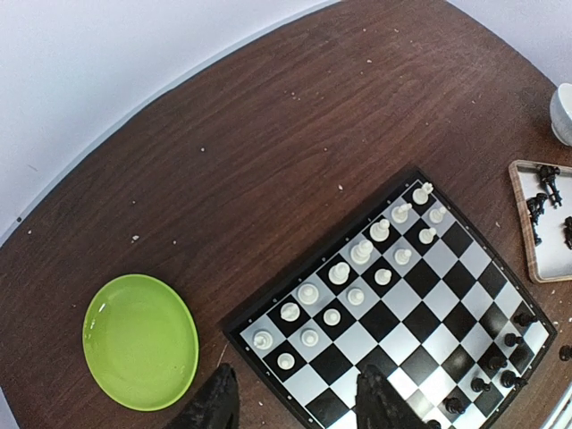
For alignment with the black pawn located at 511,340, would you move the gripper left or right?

Right, judging by the image.

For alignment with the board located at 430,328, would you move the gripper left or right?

Right, judging by the image.

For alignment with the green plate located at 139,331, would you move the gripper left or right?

Left, judging by the image.

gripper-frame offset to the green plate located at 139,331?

Shift 17.5 cm to the left, 14.3 cm down and 15.2 cm forward.

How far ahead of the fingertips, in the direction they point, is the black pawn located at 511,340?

Something like 11.7 cm.

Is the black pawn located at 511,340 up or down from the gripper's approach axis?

In the end effector's frame, the vertical direction toward the black pawn located at 511,340 is down.

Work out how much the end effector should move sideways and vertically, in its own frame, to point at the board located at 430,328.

To center the board located at 430,328 on the tool axis, the gripper moves 13.5 cm to the right and 12.1 cm down.

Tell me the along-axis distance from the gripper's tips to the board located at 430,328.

That'd be 14.2 cm.

